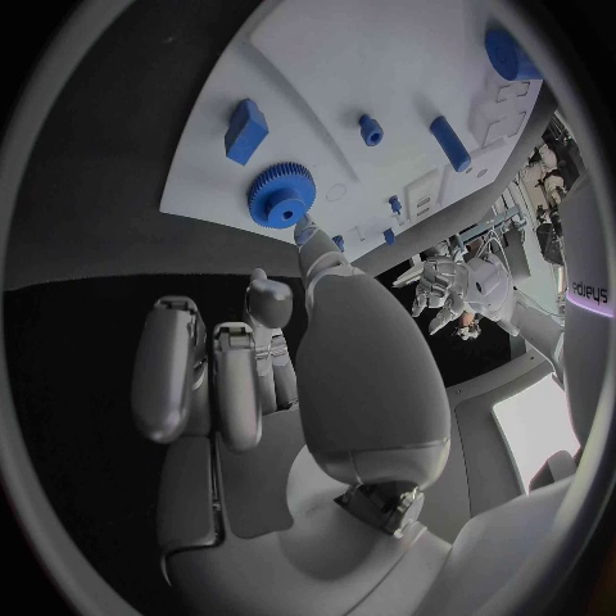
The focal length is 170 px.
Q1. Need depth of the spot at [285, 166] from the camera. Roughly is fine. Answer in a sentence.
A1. From the viewpoint of this photo, the spot at [285, 166] is 112 mm away.

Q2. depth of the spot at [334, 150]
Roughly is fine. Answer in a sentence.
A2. The spot at [334, 150] appears at a camera distance of 114 mm.

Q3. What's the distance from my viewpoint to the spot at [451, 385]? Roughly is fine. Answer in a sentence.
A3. The camera is separated from the spot at [451, 385] by 2327 mm.

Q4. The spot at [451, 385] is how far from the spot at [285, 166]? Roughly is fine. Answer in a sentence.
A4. The straight-line distance between the spot at [285, 166] and the spot at [451, 385] is 3695 mm.

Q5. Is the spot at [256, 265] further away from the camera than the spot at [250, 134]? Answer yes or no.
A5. Yes.

